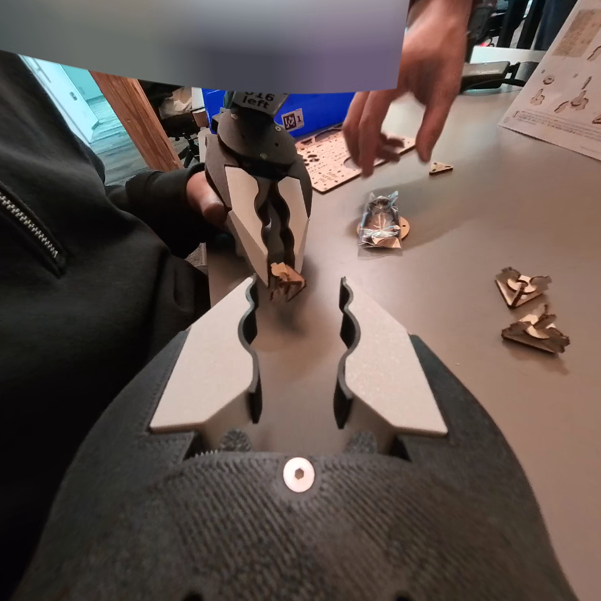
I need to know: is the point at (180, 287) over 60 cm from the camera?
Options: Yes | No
No
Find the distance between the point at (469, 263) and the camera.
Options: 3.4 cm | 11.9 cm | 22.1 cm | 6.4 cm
22.1 cm
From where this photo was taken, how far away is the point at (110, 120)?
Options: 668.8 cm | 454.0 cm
454.0 cm
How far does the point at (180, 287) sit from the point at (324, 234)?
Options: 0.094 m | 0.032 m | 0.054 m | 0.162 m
0.162 m
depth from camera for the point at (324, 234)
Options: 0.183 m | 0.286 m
0.286 m
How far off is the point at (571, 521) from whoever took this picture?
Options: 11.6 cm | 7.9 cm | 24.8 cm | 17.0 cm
11.6 cm
